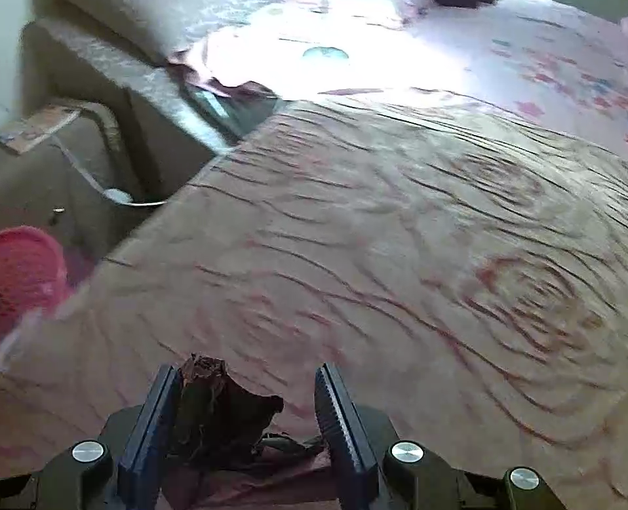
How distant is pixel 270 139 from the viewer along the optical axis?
0.898 ft

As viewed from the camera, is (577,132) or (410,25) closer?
(577,132)

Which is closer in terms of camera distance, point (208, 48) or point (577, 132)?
point (577, 132)

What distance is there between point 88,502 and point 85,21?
112.9 cm

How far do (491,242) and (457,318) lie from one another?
5.7 centimetres

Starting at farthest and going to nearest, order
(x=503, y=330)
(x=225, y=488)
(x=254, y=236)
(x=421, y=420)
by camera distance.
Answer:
(x=254, y=236), (x=503, y=330), (x=421, y=420), (x=225, y=488)

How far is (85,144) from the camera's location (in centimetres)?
78.7

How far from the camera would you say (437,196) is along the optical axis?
234 millimetres

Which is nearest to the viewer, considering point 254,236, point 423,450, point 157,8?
point 423,450

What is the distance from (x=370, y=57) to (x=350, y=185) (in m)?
0.661

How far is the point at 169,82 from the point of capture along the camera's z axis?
805 mm

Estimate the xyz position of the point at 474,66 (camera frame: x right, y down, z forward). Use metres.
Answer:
(0.351, -0.394, 0.740)

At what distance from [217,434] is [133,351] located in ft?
0.278

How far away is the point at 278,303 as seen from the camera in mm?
187

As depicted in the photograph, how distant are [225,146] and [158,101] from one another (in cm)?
18.6

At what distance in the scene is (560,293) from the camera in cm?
18.7

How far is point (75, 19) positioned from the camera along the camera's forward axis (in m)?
0.794

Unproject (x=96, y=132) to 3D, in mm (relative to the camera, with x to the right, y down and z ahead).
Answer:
(-486, -291, 802)

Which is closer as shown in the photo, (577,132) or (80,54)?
(577,132)

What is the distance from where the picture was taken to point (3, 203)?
0.663m

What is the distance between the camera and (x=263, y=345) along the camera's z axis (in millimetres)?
172

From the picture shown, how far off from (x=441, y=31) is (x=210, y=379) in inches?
42.38

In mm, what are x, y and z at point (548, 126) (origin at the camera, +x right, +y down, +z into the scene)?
(406, -219, 582)
